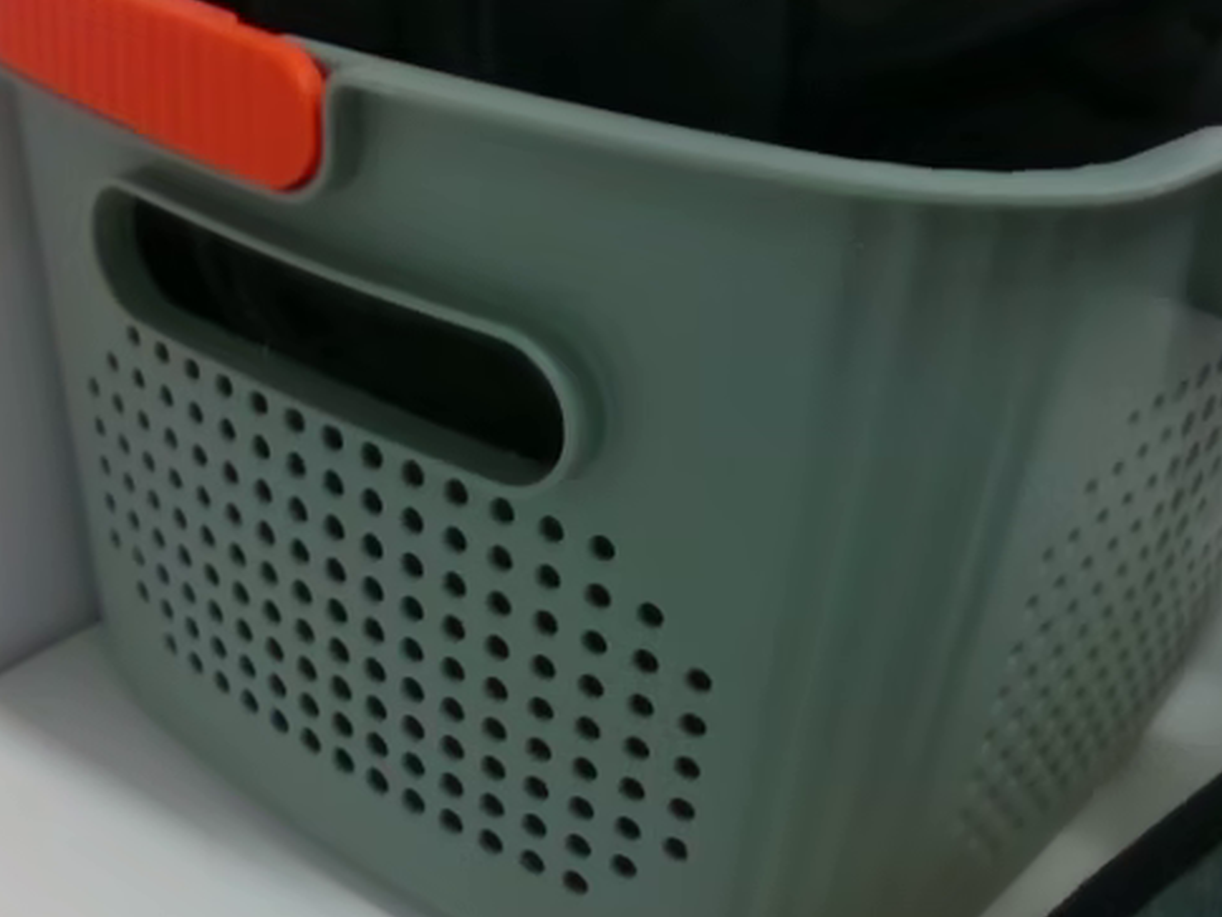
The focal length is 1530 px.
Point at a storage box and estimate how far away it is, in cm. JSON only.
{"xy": [730, 610], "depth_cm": 26.3}
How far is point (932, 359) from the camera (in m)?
0.227
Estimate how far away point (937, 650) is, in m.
0.269
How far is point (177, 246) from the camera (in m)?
0.319
